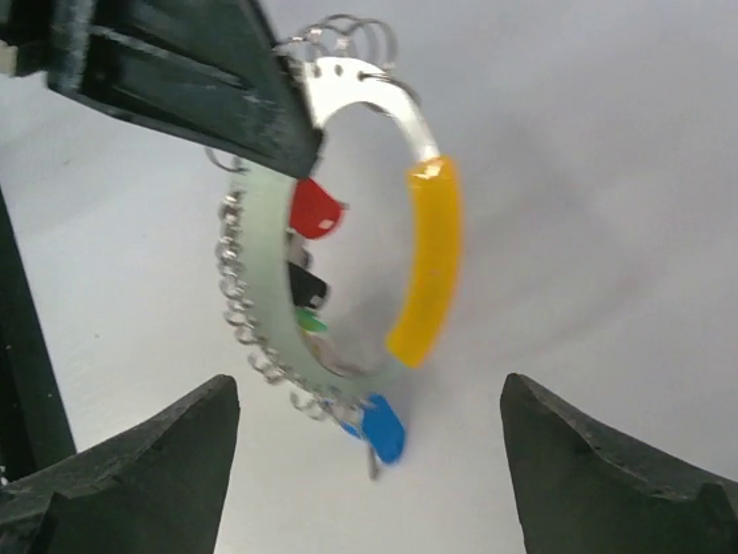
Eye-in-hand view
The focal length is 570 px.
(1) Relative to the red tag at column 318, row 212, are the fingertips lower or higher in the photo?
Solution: The fingertips are lower in the photo.
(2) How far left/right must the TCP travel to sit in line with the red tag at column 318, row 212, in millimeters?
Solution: Best guess: 23 mm left.
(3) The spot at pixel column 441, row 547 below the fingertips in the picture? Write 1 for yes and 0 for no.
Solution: 1.
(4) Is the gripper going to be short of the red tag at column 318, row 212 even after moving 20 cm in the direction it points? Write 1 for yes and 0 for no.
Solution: 0
